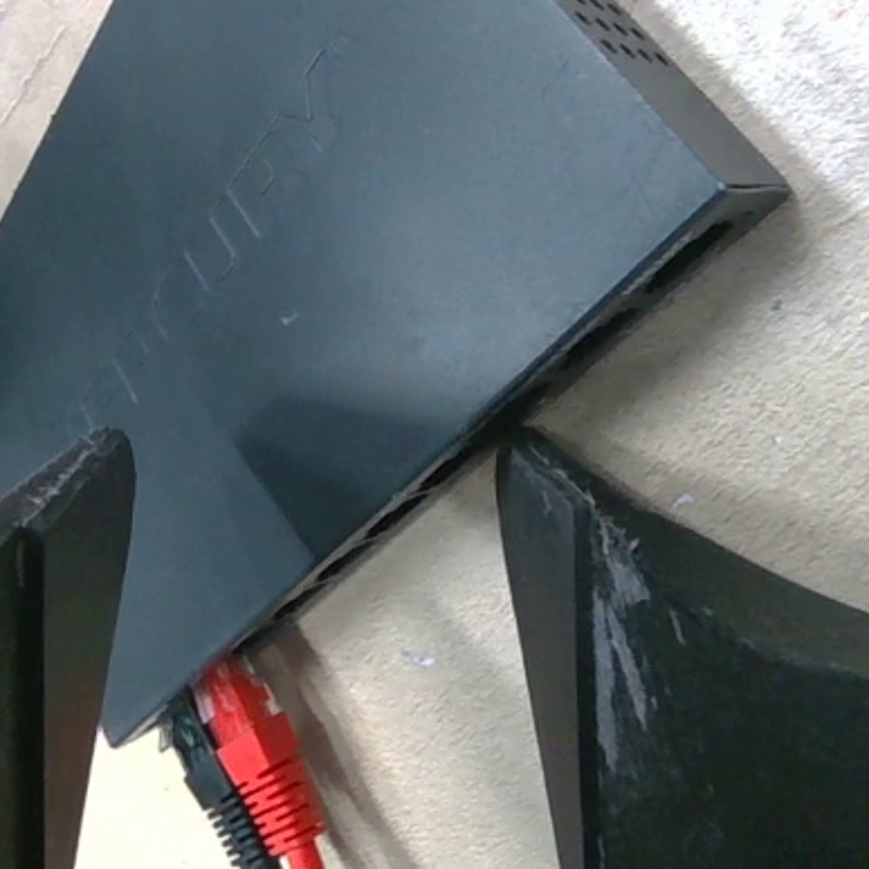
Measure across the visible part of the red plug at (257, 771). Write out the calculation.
Actual span ≈ 1.3 cm
Opposite edges: (234, 783), (298, 751)
Span in the image = sqrt((298 - 234)^2 + (783 - 751)^2) = 72 px
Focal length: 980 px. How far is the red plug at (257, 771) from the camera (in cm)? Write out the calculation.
Distance = focal length * actual span / span in the image = 980 * 1.3 / 72 = 17.7 cm
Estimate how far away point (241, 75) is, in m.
0.151
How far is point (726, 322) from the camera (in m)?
0.129
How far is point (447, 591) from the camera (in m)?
0.165
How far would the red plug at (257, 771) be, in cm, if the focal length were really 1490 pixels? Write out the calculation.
Distance = focal length * actual span / span in the image = 1490 * 1.3 / 72 = 26.9 cm
